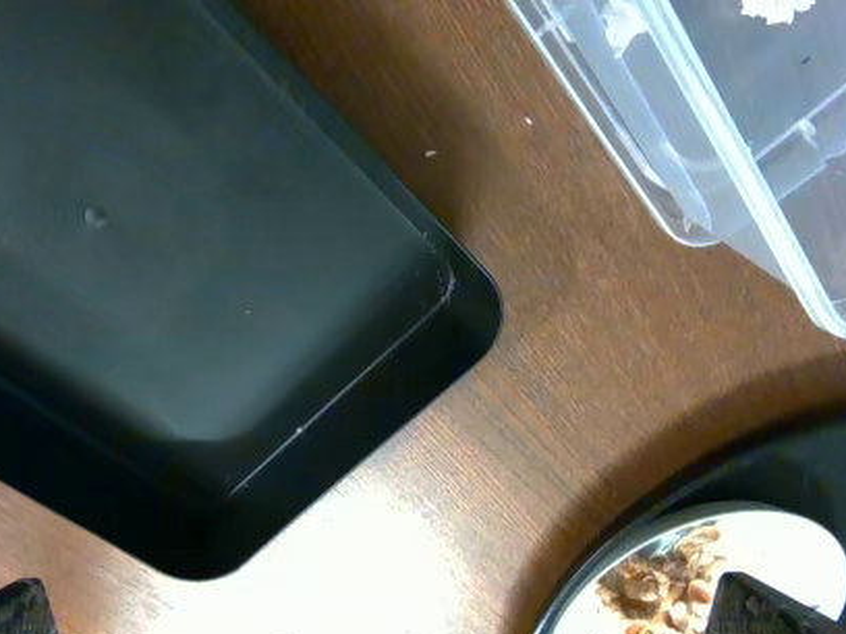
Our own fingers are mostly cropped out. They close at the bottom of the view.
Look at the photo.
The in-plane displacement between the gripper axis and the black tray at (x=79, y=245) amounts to 121 mm to the left and 2 mm up.
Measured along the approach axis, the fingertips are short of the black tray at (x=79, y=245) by 188 mm.
